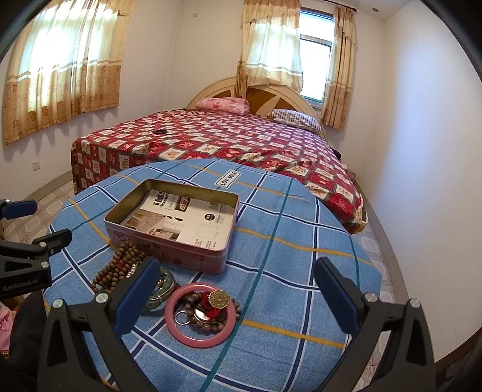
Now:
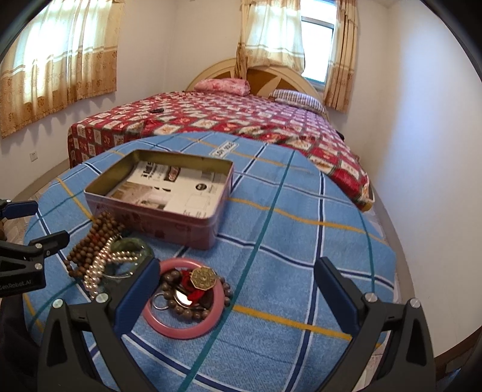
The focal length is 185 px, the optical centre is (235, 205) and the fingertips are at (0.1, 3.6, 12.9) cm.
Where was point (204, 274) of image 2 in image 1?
[219, 296]
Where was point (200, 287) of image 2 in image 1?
[216, 306]
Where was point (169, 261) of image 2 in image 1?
[189, 286]
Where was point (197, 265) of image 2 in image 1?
[213, 288]
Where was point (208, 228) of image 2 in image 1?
[220, 258]
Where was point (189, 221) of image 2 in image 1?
[204, 252]
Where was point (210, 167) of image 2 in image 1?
[217, 198]
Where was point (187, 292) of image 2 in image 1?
[205, 310]
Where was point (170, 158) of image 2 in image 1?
[180, 189]
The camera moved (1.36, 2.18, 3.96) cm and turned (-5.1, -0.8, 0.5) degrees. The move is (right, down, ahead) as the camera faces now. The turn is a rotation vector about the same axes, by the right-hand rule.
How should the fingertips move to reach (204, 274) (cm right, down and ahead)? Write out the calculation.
Same point in image 1: (219, 296)
Lens distortion: small
Without the rotation = (219, 296) rotated by (5.1, 0.8, -0.5) degrees = (223, 276)
Parallax in x = 223 − 204 = 19 px
Pixels from centre = 223 − 235 = -12 px
Depth = (focal length × move right − pixels from centre × move ahead) / parallax = (185 × 1.36 − (-12) × 3.96) / 19 = (251.6 − (-47.52)) / 19 = 299.12 / 19 = 15.7 cm
Right of the camera ≈ -2.8 cm
Down from the camera ≈ 6.2 cm
Offset = (right, down, depth) − fingertips = (-2.8, 6.2, 15.7) − (0.1, 3.6, 12.9) = (-2.9, 2.6, 2.8) cm
If I closed now, would that point be between the fingertips? no
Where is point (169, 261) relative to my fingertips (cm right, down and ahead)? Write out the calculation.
Same point in image 1: (189, 286)
Lens distortion: small
Without the rotation = (189, 286) rotated by (5.1, 0.8, -0.5) degrees = (194, 267)
Parallax in x = 194 − 169 = 25 px
Pixels from centre = 194 − 235 = -41 px
Depth = (focal length × move right − pixels from centre × move ahead) / parallax = (185 × 1.36 − (-41) × 3.96) / 25 = (251.6 − (-162.36)) / 25 = 413.96 / 25 = 16.6 cm
Right of the camera ≈ -6.4 cm
Down from the camera ≈ 5.4 cm
Offset = (right, down, depth) − fingertips = (-6.4, 5.4, 16.6) − (0.1, 3.6, 12.9) = (-6.5, 1.8, 3.7) cm
If I closed now, would that point be between the fingertips? no
